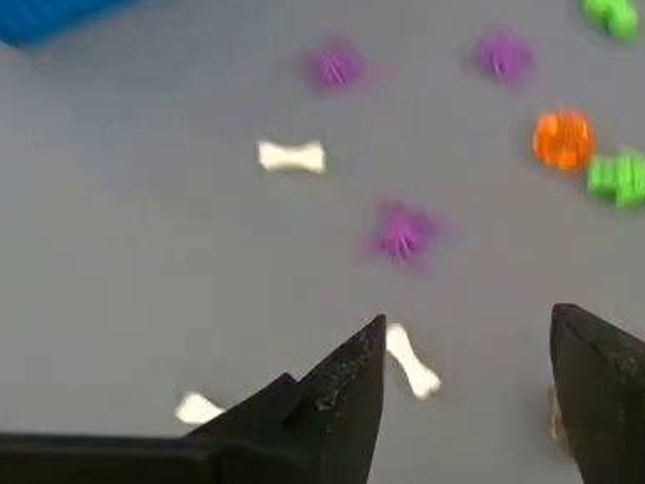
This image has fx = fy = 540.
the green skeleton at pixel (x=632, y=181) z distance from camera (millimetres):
206
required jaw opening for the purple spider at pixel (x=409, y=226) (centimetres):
1.9
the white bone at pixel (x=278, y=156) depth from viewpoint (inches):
8.4
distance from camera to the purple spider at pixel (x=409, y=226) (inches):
8.1
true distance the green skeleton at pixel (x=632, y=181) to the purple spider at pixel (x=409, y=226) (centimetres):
8.7
